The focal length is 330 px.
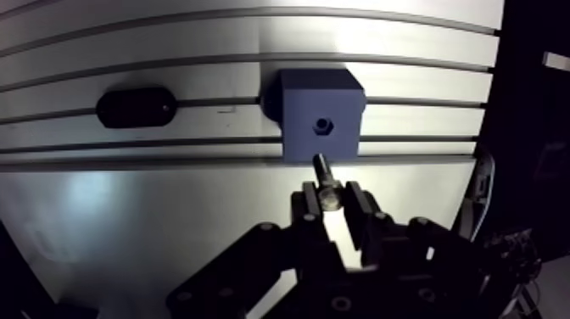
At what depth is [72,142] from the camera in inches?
15.04

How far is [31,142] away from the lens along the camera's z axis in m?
0.38

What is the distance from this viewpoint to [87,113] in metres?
0.36

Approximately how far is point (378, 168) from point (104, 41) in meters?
0.37

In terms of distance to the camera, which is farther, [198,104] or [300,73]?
[198,104]

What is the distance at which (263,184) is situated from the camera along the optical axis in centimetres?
41.0

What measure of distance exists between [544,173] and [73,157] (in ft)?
7.87

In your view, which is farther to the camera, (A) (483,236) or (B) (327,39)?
(A) (483,236)

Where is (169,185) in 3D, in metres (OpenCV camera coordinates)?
(-0.134, 0.029, 0.407)

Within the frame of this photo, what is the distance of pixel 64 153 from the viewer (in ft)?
1.29

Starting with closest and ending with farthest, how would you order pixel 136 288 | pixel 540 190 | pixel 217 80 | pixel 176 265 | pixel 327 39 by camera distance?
1. pixel 327 39
2. pixel 217 80
3. pixel 176 265
4. pixel 136 288
5. pixel 540 190

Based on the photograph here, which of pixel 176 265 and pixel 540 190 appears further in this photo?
pixel 540 190

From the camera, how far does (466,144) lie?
39.4 centimetres

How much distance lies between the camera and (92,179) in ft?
1.31

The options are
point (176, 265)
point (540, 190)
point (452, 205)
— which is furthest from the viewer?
point (540, 190)

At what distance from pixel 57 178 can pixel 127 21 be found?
0.827ft

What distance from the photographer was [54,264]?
1.658ft

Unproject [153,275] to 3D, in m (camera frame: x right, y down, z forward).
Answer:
(-0.203, 0.193, 0.508)

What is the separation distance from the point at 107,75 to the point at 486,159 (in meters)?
0.52

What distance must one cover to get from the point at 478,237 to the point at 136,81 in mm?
2228

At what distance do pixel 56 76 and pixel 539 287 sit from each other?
2.60 metres

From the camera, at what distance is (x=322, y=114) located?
295 mm

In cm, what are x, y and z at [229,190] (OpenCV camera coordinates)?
(-5.5, 3.5, 41.4)
